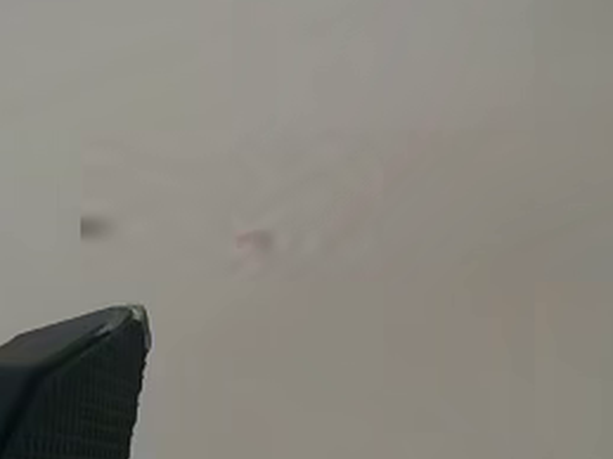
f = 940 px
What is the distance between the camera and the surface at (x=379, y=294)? 9.6 in
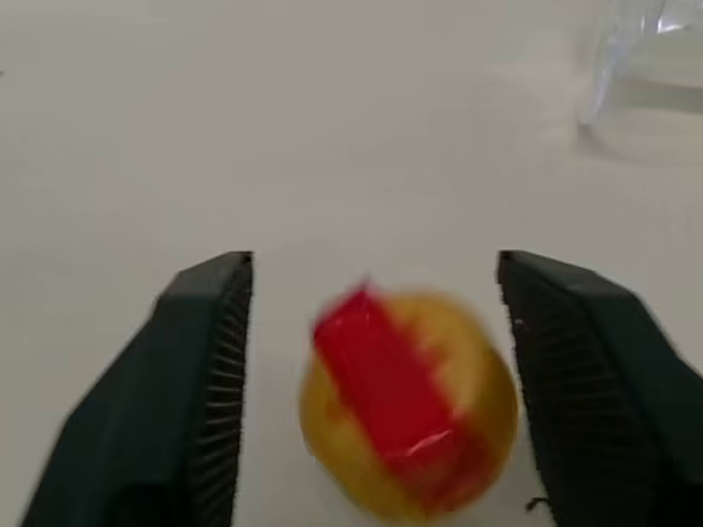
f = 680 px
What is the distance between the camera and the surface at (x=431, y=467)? 3.5 in
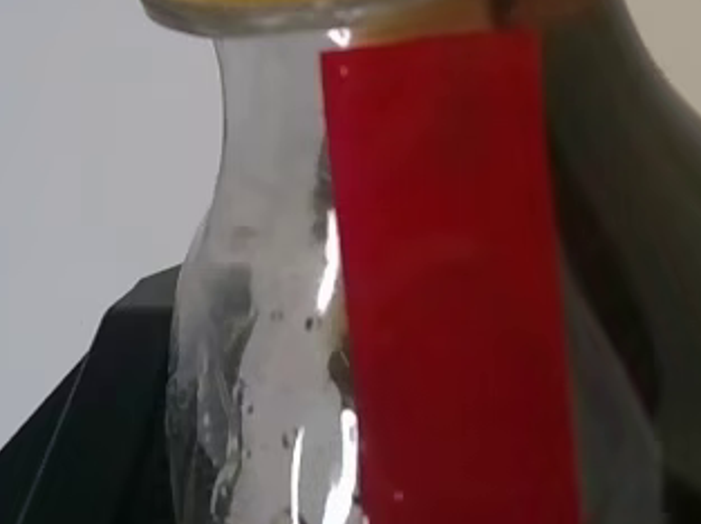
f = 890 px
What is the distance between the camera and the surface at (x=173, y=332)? 2.9 in
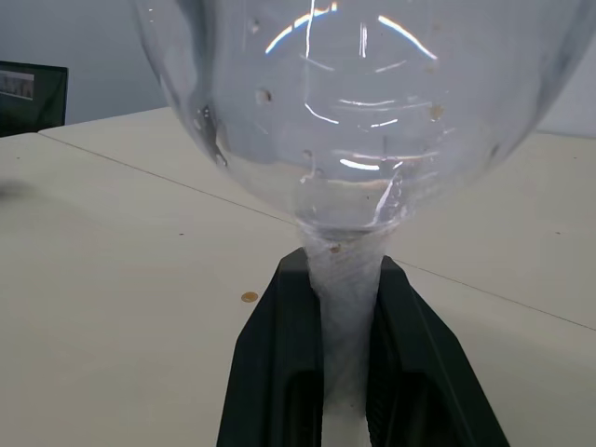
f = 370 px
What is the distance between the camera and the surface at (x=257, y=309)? 2.7 in
